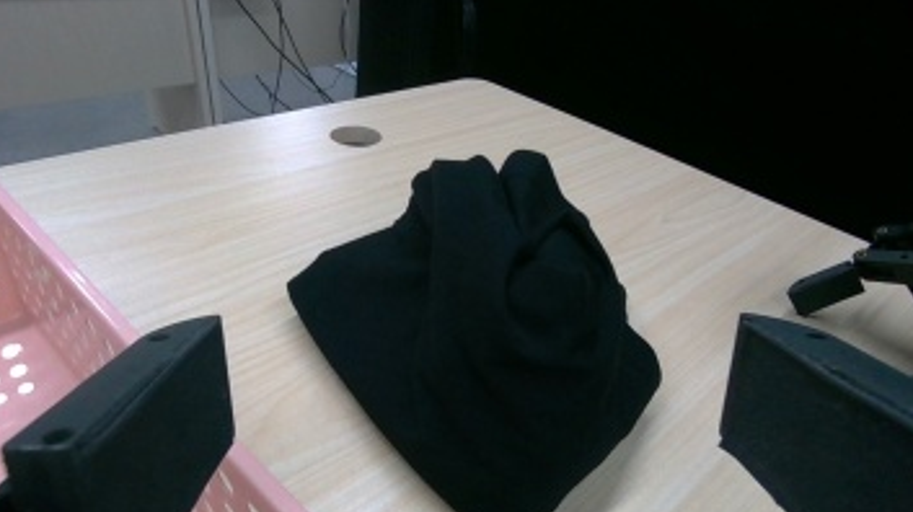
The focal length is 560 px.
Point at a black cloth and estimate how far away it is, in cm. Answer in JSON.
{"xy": [461, 309], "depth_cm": 22.1}
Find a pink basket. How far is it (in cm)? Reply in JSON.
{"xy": [3, 329], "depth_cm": 29.4}
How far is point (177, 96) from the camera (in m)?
1.807
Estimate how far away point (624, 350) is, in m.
0.271
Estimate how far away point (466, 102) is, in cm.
64.4
